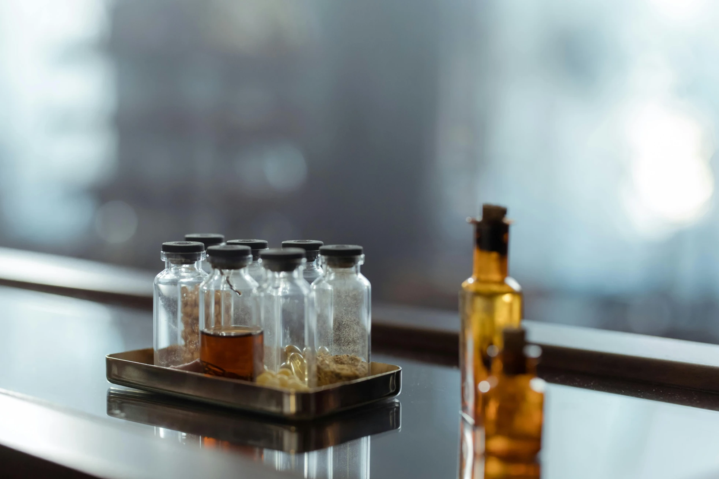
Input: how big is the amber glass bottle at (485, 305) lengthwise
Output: 8.7 cm
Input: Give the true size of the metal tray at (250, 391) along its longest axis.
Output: 12.4 cm
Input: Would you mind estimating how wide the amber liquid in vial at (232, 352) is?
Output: 2.6 cm
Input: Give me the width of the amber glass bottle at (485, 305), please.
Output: 2.5 cm
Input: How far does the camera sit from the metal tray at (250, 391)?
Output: 52.8 cm
